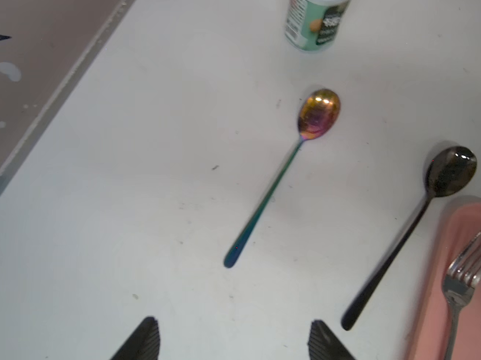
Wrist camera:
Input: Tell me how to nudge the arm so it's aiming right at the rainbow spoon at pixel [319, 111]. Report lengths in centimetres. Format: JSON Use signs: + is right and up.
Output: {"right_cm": 9.1, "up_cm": 3.8}
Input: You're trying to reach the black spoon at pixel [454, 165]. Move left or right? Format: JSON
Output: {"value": "right"}
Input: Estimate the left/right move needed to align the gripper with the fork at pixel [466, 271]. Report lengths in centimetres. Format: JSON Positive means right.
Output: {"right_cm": 21.4}
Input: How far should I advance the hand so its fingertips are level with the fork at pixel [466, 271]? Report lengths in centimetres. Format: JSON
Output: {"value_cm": 11.0}
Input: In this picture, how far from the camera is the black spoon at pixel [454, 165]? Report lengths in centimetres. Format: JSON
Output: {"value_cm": 25.0}
